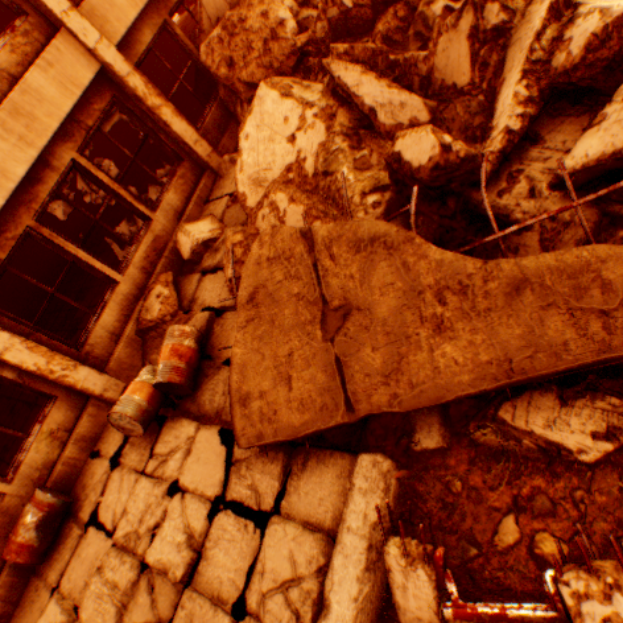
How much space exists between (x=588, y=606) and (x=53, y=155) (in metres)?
8.24

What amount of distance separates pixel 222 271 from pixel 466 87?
14.5 ft

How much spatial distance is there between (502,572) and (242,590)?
7.81 ft

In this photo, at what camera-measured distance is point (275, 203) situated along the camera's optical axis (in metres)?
5.97

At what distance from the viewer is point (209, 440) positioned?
17.1 ft

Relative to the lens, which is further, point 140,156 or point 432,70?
point 140,156

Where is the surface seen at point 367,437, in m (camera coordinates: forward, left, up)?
(4.07, -0.55, -1.25)

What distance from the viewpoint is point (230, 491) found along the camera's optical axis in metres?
4.55

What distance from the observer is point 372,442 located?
13.1ft

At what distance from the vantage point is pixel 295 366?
3.87 metres

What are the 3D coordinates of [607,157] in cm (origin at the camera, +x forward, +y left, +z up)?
(312, -213, 109)

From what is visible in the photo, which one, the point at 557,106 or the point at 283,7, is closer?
the point at 557,106

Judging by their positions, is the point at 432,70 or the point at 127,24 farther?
the point at 127,24

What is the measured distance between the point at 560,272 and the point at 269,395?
2.58m

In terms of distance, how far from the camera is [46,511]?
18.9ft

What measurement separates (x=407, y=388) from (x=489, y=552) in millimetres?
1304

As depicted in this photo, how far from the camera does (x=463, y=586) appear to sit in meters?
2.76

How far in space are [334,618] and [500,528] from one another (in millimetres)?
1440

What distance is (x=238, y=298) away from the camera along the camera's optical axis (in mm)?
4361

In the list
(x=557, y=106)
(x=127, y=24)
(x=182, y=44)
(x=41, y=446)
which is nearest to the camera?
(x=557, y=106)

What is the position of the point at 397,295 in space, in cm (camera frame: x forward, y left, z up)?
(344, -70, 12)

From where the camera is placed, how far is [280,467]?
13.9 feet

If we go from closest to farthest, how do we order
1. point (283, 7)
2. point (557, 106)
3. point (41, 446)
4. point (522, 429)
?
1. point (522, 429)
2. point (557, 106)
3. point (41, 446)
4. point (283, 7)
